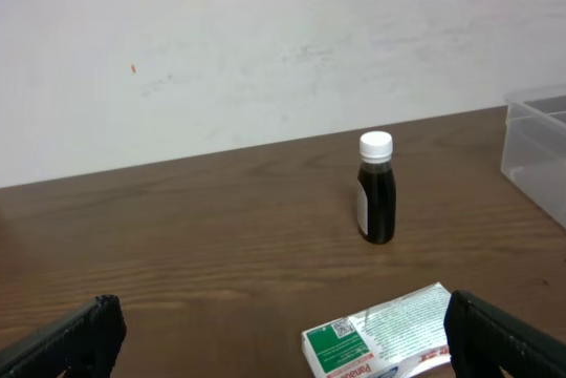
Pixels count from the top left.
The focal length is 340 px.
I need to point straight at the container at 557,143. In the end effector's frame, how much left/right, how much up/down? Right by 27.4 centimeters, down by 3.1 centimeters
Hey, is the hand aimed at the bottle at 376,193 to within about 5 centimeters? No
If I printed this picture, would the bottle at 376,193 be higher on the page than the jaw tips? Yes
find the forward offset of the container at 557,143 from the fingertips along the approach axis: ~24.4 centimeters
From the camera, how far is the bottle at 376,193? ~32.9 centimeters
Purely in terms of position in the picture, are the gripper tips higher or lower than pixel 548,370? Higher
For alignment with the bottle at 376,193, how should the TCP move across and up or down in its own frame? Right by 9.8 centimeters, down by 7.6 centimeters
